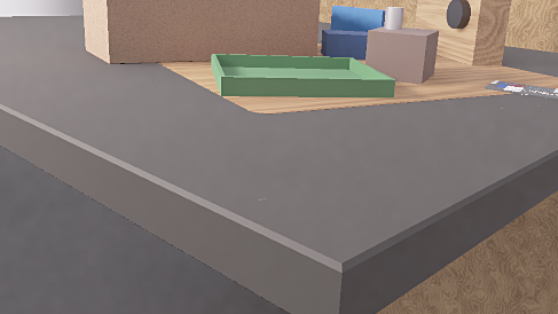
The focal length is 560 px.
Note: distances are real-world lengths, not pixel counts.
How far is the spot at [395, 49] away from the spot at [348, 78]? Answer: ~98mm
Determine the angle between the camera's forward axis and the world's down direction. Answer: ~72°
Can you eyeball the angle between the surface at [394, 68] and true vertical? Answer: ~0°
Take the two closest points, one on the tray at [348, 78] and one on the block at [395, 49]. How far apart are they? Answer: ~4mm
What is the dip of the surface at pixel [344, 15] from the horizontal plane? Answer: ~90°
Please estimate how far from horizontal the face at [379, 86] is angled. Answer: ~89°
